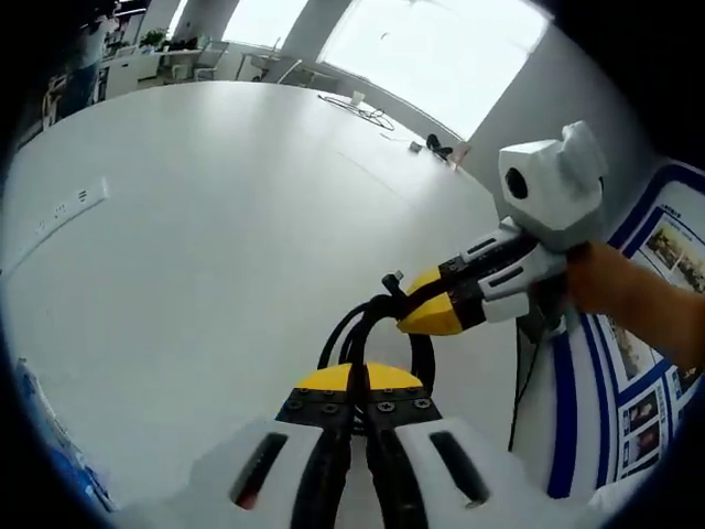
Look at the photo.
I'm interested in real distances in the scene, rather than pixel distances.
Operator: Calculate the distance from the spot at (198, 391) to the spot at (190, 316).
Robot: The direct distance between the spot at (198, 391) and the spot at (190, 316) works out to 2.3 inches.
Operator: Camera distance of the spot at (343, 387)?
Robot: Looking through the camera, the spot at (343, 387) is about 3.3 inches away.
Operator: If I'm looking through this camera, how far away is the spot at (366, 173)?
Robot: From where the picture was taken, the spot at (366, 173) is about 18.2 inches away.
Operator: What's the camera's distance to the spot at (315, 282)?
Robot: Looking through the camera, the spot at (315, 282) is about 8.8 inches away.
